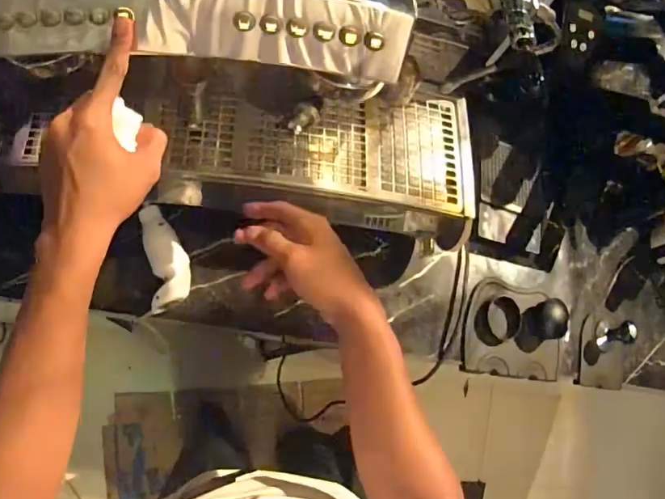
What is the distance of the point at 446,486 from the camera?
41.7 centimetres

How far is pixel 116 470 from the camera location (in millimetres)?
1331

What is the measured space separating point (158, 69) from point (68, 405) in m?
0.42

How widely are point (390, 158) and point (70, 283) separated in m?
0.42

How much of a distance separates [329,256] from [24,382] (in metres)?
0.27

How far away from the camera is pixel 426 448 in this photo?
0.42 metres

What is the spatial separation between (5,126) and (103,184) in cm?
30.6

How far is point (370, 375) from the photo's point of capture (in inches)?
16.90

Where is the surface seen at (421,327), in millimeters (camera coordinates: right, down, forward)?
(138, 113, 747)

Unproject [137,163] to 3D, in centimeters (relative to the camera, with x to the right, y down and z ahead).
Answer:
(-14.5, -6.9, 35.8)

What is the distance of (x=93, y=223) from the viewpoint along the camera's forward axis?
332 millimetres

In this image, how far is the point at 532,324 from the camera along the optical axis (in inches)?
30.94

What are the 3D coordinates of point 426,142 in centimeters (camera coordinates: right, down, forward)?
(12.9, -14.0, 64.2)

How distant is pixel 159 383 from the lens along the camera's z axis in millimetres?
1428

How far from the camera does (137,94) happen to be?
55.4cm

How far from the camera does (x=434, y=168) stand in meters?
0.63
